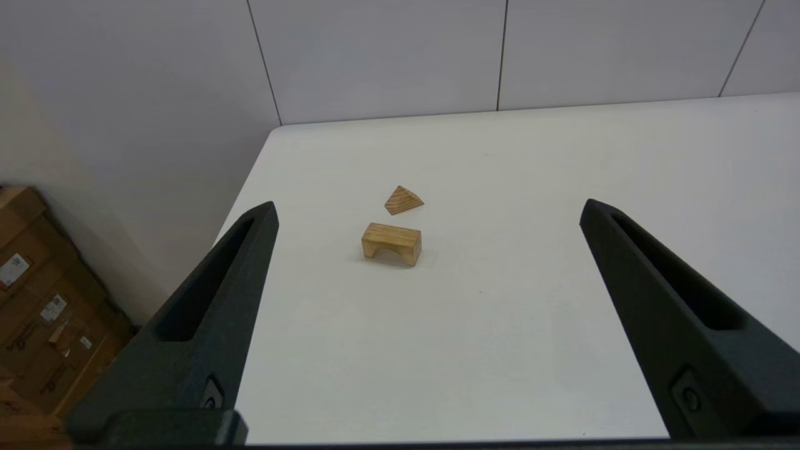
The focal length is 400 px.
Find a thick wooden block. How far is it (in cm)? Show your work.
Position in the image: (398, 239)
Endpoints: (362, 238), (420, 249)
Apparent size = sqrt((420 - 362)**2 + (249 - 238)**2) = 59 px
Real size ~ 6.5 cm
Depth = focal length * real size / apparent size = 400 * 6.5 / 59 = 44.1 cm
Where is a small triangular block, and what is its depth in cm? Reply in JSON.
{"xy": [404, 200], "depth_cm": 53.2}
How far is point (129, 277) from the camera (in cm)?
104.2
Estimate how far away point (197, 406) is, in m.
0.07
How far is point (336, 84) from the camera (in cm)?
69.3
